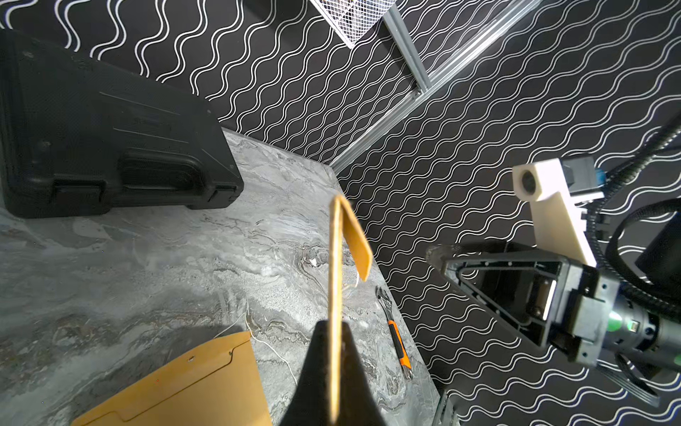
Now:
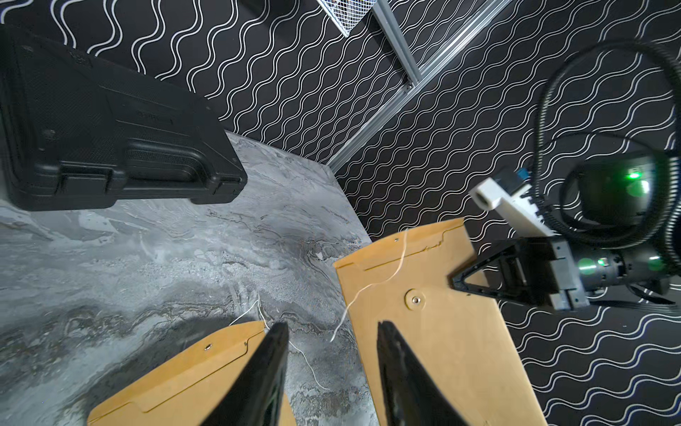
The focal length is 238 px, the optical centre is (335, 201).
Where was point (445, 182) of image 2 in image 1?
[446, 194]
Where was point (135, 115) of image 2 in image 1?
[133, 123]
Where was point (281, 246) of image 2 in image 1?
[275, 252]
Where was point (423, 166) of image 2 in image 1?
[426, 175]
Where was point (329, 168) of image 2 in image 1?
[332, 169]
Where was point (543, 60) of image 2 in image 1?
[559, 76]
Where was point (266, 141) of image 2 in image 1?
[269, 141]
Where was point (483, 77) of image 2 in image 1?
[494, 89]
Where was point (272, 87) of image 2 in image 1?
[276, 89]
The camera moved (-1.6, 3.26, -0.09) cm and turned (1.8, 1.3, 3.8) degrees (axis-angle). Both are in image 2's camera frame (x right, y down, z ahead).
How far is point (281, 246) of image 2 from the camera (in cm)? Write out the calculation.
Same point in image 1: (275, 252)
Lens distortion: small
Without the rotation = (275, 252) rotated by (-1.8, -1.3, -3.8) degrees = (273, 264)
Shift in y = 264 - 246 = 18 px
Pixels from centre = 264 - 201 = 63 px
Depth = (focal length · move down - pixels from centre · move ahead) / shift = (238 · 3.26 - 63 · (-0.09)) / 18 = (775.88 - (-5.67)) / 18 = 781.55 / 18 = 43.4 cm
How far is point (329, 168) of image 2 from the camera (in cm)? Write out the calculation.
Same point in image 1: (332, 169)
Lens distortion: small
Without the rotation = (332, 169) rotated by (-1.8, -1.3, -3.8) degrees = (325, 177)
Shift in y = 177 - 168 = 9 px, too small to triangulate
Depth ≈ 86.9 cm
